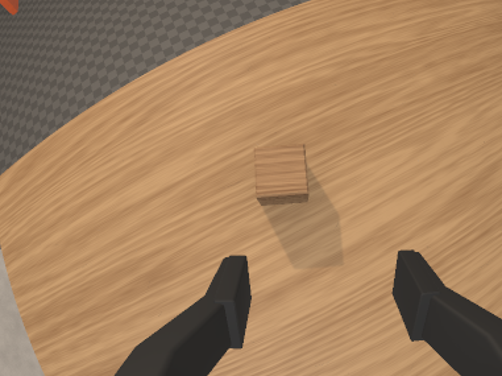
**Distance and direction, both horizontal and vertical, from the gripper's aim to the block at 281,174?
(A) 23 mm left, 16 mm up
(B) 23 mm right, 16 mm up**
(A) 23 mm left, 16 mm up

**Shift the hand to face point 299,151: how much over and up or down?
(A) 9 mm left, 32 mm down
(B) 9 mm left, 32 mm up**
(B) 9 mm left, 32 mm up

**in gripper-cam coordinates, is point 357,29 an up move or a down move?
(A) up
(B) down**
(A) up

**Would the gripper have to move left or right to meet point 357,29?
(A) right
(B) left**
(A) right

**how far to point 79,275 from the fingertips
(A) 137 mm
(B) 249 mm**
(B) 249 mm

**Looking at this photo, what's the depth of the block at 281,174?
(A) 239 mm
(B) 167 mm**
(A) 239 mm

